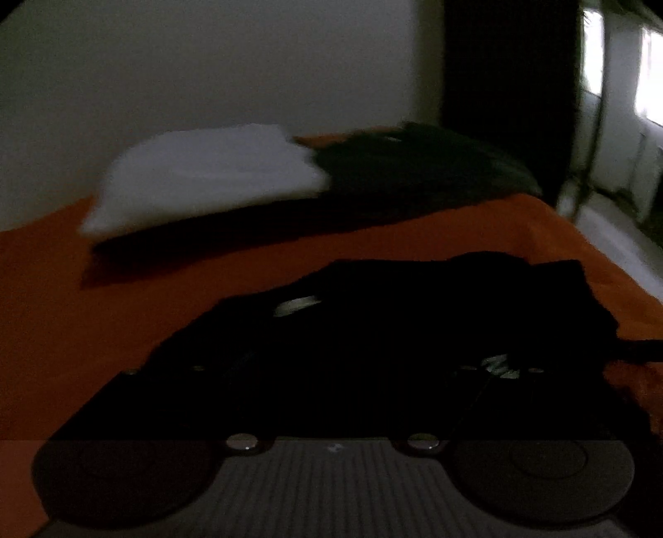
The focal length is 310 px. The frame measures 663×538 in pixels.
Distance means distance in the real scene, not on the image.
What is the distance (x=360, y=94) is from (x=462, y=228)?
0.807 meters

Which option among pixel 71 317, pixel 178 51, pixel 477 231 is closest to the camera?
pixel 71 317

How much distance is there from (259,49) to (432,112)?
788 millimetres

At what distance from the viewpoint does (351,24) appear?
0.779 m

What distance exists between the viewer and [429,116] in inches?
45.34

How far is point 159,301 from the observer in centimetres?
34.3

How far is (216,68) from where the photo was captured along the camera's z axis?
0.704 meters

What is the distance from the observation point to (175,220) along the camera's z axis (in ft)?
1.206

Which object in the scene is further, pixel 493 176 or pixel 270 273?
pixel 493 176

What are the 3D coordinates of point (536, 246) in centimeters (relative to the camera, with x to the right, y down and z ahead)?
(32.1, -5.8, 40.9)

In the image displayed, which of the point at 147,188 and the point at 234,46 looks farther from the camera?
the point at 234,46

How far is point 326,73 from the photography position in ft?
2.846

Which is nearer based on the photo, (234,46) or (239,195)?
(239,195)

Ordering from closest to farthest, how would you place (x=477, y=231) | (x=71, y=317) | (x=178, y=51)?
(x=71, y=317), (x=477, y=231), (x=178, y=51)

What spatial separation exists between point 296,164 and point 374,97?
801mm

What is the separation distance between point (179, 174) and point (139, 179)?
6.8cm

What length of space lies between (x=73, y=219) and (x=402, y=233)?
727 mm

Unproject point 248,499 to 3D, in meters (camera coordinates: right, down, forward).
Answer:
(-0.016, 0.041, 0.046)

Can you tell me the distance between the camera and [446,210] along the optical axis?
0.483 meters

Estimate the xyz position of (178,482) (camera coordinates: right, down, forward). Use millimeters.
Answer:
(-32, 41, 47)

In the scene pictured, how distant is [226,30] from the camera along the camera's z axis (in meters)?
0.641

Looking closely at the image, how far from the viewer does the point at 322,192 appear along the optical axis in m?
0.430

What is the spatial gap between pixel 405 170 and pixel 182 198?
36.9 cm
